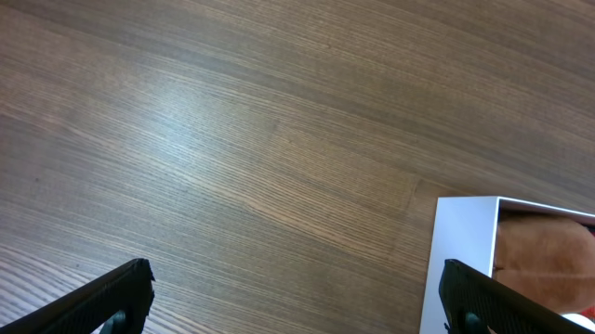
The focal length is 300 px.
Projected onto the approach axis, the distance from the fingertips to the brown plush comes to 11.6 cm.
Laterally, the brown plush lies away from the gripper tips by 20.3 cm to the right.
